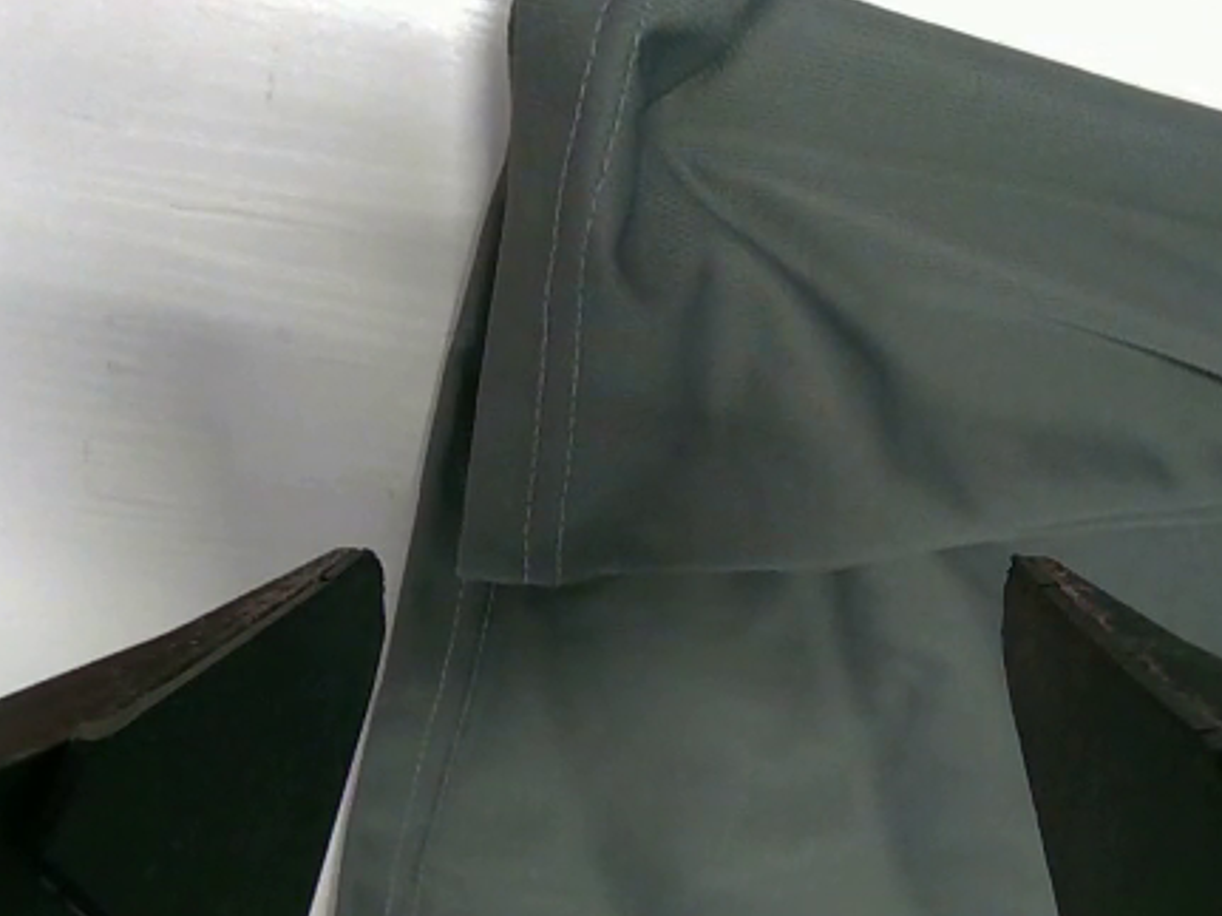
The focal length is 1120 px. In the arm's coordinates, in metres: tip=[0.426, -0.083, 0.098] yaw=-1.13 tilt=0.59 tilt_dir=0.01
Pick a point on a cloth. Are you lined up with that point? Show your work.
Cloth: at (857, 302)
Where the gripper would land: (597, 405)
Offset right in the picture ≈ 0.054 m
Offset up in the picture ≈ 0.018 m
Picture right, in the arm's axes = (cos(yaw), sin(yaw)) = (cos(-1.13), sin(-1.13)) = (0.427, -0.904)
Picture up, in the arm's axes = (-sin(yaw), cos(yaw)) = (0.904, 0.427)
Move = offset right × picture right + offset up × picture up = 0.054 × (0.427, -0.904) + 0.018 × (0.904, 0.427) = (0.039, -0.041) m
Goal = tip + move = (0.426, -0.083) + (0.039, -0.041) = (0.465, -0.124) m
Length of the move = √(0.039² + (-0.041)²) = 0.057 m
Lined up (within 0.02 m)? 0.057 ≥ 0.02, so no
